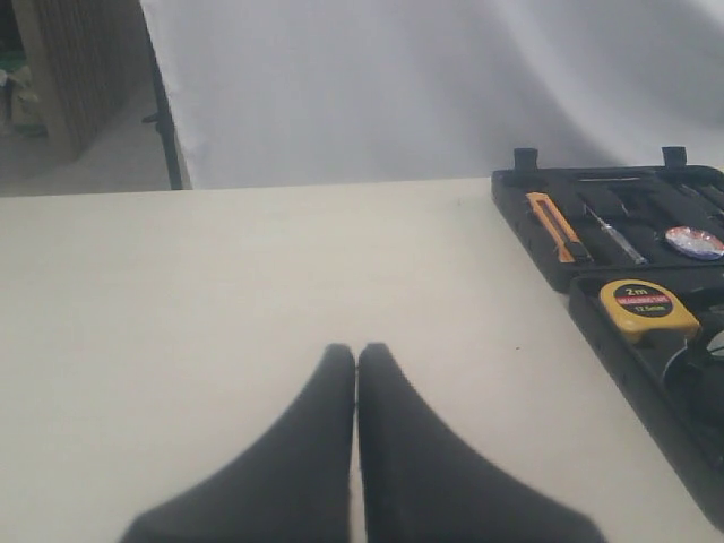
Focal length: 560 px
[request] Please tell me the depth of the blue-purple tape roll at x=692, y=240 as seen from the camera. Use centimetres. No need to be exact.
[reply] 50 cm.
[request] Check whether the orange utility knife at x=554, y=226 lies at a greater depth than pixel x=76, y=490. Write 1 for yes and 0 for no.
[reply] 1
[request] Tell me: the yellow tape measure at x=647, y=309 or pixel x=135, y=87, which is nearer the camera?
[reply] The yellow tape measure at x=647, y=309.
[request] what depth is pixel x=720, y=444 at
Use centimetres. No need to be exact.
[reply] 31 cm.
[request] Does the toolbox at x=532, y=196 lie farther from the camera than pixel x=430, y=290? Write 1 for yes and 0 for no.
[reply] 1
